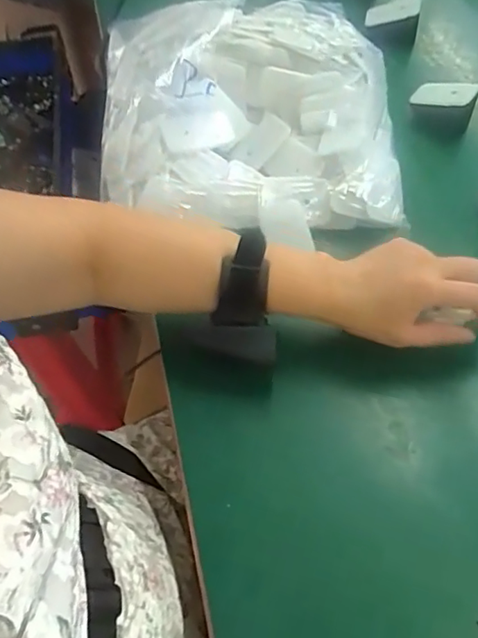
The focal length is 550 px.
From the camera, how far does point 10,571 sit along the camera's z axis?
220mm

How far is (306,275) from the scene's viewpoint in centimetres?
41.4

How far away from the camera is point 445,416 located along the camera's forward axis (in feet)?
1.345

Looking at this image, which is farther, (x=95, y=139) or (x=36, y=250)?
(x=95, y=139)

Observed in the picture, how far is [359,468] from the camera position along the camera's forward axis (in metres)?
0.402

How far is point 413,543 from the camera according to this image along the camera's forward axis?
370mm

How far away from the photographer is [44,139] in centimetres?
86.3

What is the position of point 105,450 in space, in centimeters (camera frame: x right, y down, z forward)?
(-12.4, 12.6, 52.9)

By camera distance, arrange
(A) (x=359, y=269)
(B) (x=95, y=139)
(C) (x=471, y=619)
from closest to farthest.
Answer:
1. (C) (x=471, y=619)
2. (A) (x=359, y=269)
3. (B) (x=95, y=139)

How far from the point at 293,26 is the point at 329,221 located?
0.229 m

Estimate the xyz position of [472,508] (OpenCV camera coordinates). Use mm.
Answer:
(165, 134, 373)

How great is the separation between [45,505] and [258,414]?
0.204 meters

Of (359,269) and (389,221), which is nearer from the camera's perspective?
(359,269)

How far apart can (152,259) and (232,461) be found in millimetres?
165

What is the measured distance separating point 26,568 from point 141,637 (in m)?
0.171

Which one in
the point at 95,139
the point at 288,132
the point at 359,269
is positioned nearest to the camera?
the point at 359,269

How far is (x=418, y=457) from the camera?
397 millimetres

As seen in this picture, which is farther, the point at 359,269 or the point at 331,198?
the point at 331,198

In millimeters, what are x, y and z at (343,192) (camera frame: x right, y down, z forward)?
(99, -115, 509)

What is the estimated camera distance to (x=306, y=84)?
553mm

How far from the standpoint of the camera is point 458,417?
1.341 feet

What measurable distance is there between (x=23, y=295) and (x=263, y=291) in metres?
0.163

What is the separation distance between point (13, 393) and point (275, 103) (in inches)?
16.44
